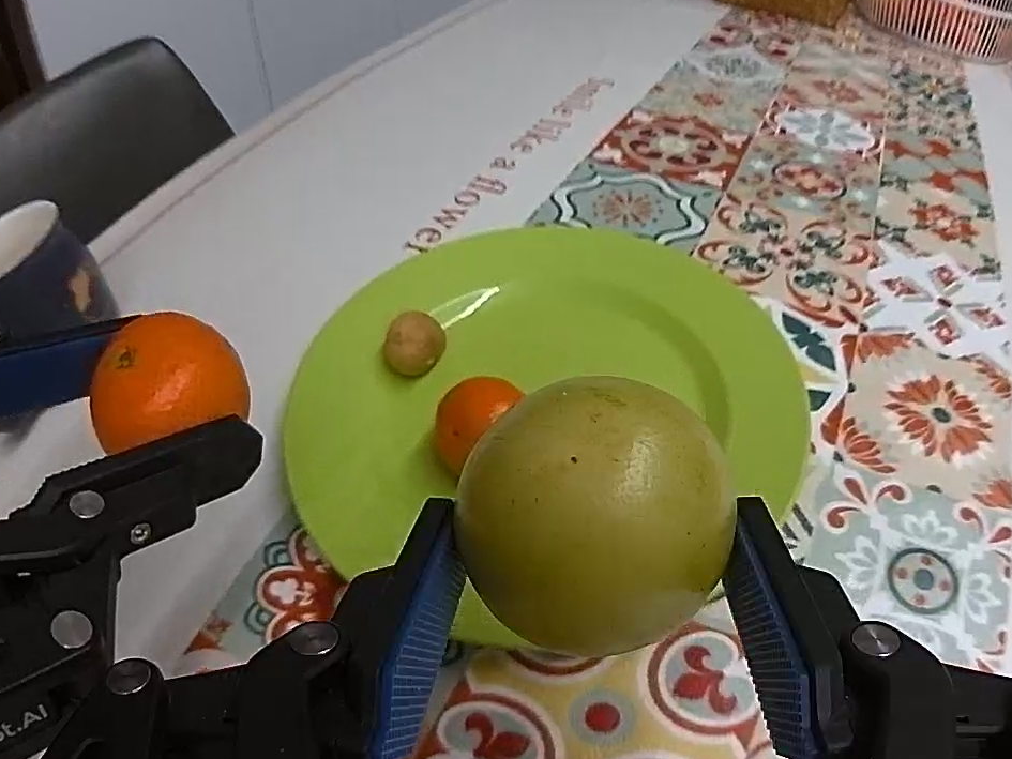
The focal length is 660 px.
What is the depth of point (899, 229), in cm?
39.7
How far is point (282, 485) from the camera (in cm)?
25.6
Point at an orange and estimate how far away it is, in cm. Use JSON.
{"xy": [169, 374], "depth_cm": 12.3}
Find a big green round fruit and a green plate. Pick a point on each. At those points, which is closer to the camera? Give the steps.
Big green round fruit: pixel (598, 495), depth ≈ 9.8 cm
Green plate: pixel (532, 306), depth ≈ 32.5 cm
Depths: 9.8 < 32.5
Closer to the camera: big green round fruit
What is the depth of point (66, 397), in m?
0.126
